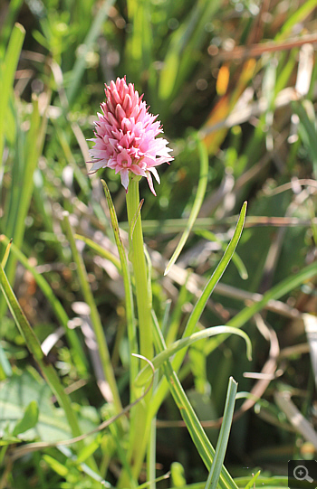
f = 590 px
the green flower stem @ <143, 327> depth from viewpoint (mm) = 166
